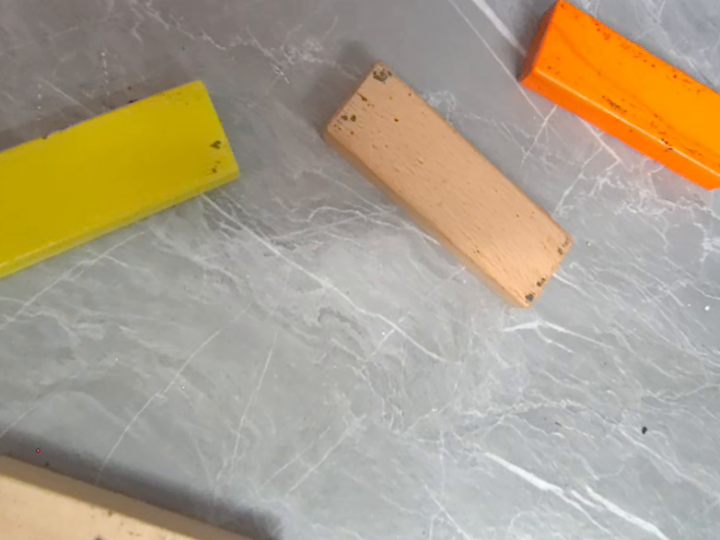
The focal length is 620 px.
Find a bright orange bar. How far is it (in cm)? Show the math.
Location: (597, 74)
Edges: (618, 138), (662, 60)
Size in the image = sqrt((662 - 618)^2 + (138 - 60)^2) = 90 px
Actual size: about 3.2 cm
Distance from the camera = focal length * actual size / size in the image = 620 * 3.2 / 90 = 22.0 cm
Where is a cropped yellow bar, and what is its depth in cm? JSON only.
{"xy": [81, 181], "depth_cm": 18.0}
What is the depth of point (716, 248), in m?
0.246
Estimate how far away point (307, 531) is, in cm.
20.2
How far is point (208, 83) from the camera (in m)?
0.205
